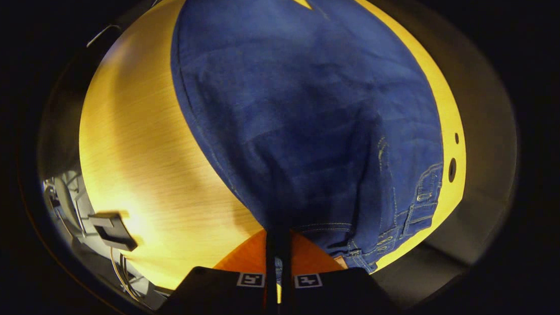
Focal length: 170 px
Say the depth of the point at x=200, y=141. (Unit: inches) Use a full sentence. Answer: The point at x=200, y=141 appears at a camera distance of 4.5 inches.
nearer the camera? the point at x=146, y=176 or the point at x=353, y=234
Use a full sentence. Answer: Weighing the point at x=146, y=176 against the point at x=353, y=234 for camera distance, the nearer is the point at x=146, y=176.
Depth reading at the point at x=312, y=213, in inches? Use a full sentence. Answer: Relative to the camera, the point at x=312, y=213 sits at a depth of 5.2 inches.
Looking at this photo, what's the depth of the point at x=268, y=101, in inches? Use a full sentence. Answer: Looking through the camera, the point at x=268, y=101 is about 4.8 inches away.
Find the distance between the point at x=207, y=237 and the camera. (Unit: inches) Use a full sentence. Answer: The depth of the point at x=207, y=237 is 5.1 inches.
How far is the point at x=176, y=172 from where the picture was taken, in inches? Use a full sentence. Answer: The point at x=176, y=172 sits 4.7 inches from the camera.
